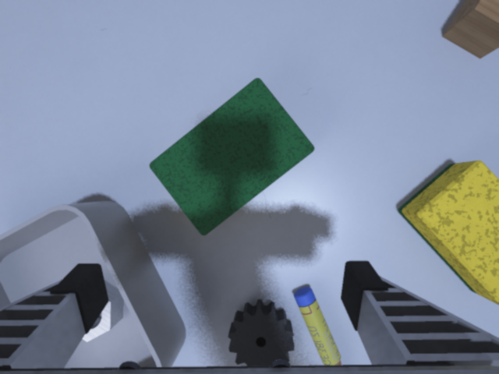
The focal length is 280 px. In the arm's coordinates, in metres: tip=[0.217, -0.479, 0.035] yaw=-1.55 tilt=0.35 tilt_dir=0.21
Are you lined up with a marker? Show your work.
Marker: pixel (317, 326)
Where the gripper would land: (246, 231)
Gap right in the image ≈ 0.057 m
Gap up in the image ≈ -0.074 m
Image right, in the arm's axes = (cos(yaw), sin(yaw)) = (cos(-1.55), sin(-1.55)) = (0.021, -1.000)
Image up, in the arm's axes = (-sin(yaw), cos(yaw)) = (1.000, 0.021)
Move = gap right · image right + gap up · image up = 0.057 · (0.021, -1.000) + (-0.074) · (1.000, 0.021) = (-0.073, -0.059) m
Target = tip + move = (0.217, -0.479) + (-0.073, -0.059) = (0.144, -0.538) m
Length of the move = √((-0.073)² + (-0.059)²) = 0.094 m
Lined up (within 0.02 m)? 0.094 ≥ 0.02, so no
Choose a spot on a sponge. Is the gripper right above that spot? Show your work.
Sponge: pixel (231, 157)
Where the gripper would land: (246, 231)
Gap right in the image ≈ -0.009 m
Gap up in the image ≈ 0.061 m
Image right, in the arm's axes = (cos(yaw), sin(yaw)) = (cos(-1.55), sin(-1.55)) = (0.021, -1.000)
Image up, in the arm's axes = (-sin(yaw), cos(yaw)) = (1.000, 0.021)
Move = gap right · image right + gap up · image up = -0.009 · (0.021, -1.000) + 0.061 · (1.000, 0.021) = (0.061, 0.010) m
Target = tip + move = (0.217, -0.479) + (0.061, 0.010) = (0.278, -0.469) m
Length of the move = √(0.061² + 0.010²) = 0.062 m
Lined up (within 0.02 m)? 0.062 ≥ 0.02, so no
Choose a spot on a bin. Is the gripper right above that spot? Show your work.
Bin: pixel (129, 263)
Where the gripper would land: (246, 231)
Gap right in the image ≈ -0.088 m
Gap up in the image ≈ -0.020 m
Image right, in the arm's axes = (cos(yaw), sin(yaw)) = (cos(-1.55), sin(-1.55)) = (0.021, -1.000)
Image up, in the arm's axes = (-sin(yaw), cos(yaw)) = (1.000, 0.021)
Move = gap right · image right + gap up · image up = -0.088 · (0.021, -1.000) + (-0.020) · (1.000, 0.021) = (-0.022, 0.088) m
Target = tip + move = (0.217, -0.479) + (-0.022, 0.088) = (0.195, -0.391) m
Length of the move = √((-0.022)² + 0.088²) = 0.091 m
Lined up (within 0.02 m)? 0.091 ≥ 0.02, so no
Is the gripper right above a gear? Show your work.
Gear: pixel (259, 327)
Where the gripper would land: (246, 231)
Gap right in the image ≈ 0.010 m
Gap up in the image ≈ -0.074 m
Image right, in the arm's axes = (cos(yaw), sin(yaw)) = (cos(-1.55), sin(-1.55)) = (0.021, -1.000)
Image up, in the arm's axes = (-sin(yaw), cos(yaw)) = (1.000, 0.021)
Move = gap right · image right + gap up · image up = 0.010 · (0.021, -1.000) + (-0.074) · (1.000, 0.021) = (-0.074, -0.012) m
Target = tip + move = (0.217, -0.479) + (-0.074, -0.012) = (0.143, -0.491) m
Length of the move = √((-0.074)² + (-0.012)²) = 0.075 m
Lined up (within 0.02 m)? 0.075 ≥ 0.02, so no
